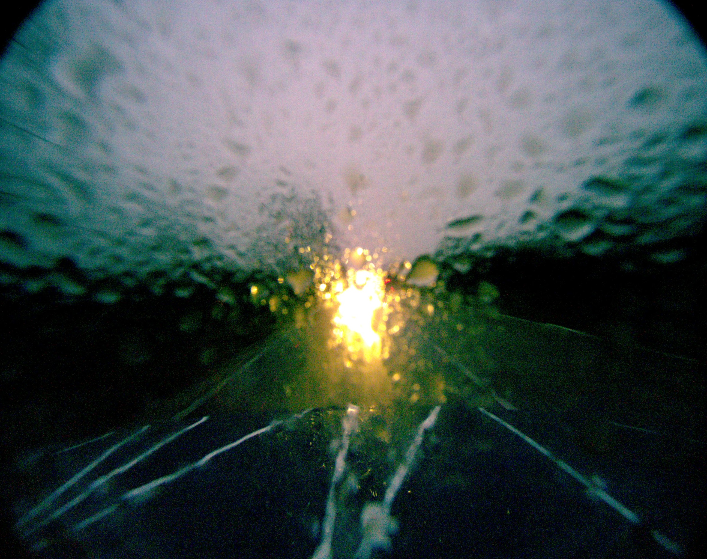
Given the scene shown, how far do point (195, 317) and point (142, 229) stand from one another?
384cm

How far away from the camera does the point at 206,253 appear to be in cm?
1039

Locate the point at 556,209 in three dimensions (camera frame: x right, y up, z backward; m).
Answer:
(11.56, 4.16, -14.21)

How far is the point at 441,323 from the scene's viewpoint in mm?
8974

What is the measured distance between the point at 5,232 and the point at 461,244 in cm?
3349

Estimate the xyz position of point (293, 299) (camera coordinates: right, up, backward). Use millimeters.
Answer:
(-5439, -1489, -22016)

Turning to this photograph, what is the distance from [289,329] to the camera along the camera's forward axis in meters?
9.07

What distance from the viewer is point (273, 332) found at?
28.0ft

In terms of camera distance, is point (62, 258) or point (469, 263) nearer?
point (62, 258)

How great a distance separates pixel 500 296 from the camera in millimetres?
15446

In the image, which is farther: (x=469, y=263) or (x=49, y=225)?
(x=469, y=263)

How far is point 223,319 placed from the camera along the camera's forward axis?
12.6m

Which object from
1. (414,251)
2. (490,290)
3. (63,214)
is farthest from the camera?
(490,290)

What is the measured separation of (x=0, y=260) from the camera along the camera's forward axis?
14.5 ft

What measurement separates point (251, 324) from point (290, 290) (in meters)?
11.2

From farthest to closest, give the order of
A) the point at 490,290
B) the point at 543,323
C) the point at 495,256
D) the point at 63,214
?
the point at 495,256
the point at 490,290
the point at 543,323
the point at 63,214

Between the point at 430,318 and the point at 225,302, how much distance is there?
985cm

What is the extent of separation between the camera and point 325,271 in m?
47.0

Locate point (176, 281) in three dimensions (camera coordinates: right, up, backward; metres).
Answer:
(-6.52, 0.04, -9.09)

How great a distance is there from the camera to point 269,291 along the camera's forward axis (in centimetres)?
1634

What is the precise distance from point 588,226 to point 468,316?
9000mm

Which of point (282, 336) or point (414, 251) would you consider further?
point (282, 336)

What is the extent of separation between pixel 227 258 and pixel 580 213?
16692mm
